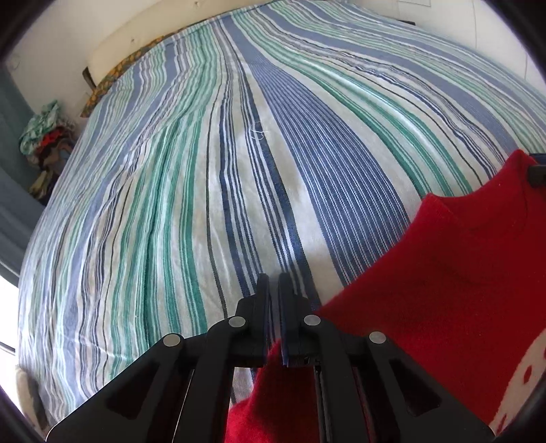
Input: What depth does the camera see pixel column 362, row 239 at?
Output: approximately 11.3 cm
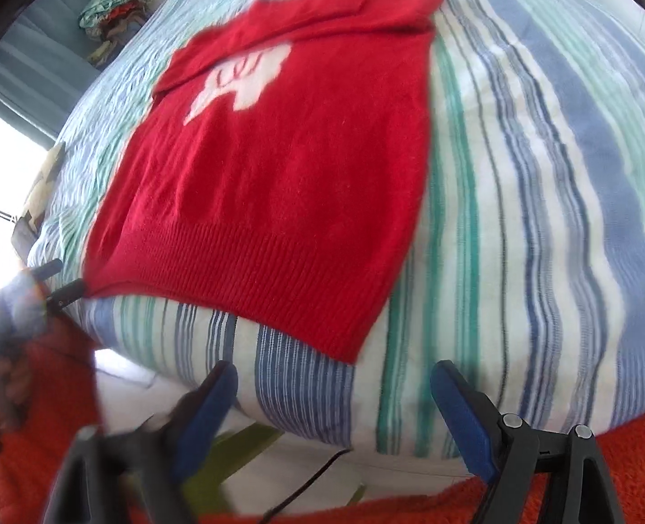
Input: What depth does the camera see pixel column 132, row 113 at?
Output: approximately 33.1 cm
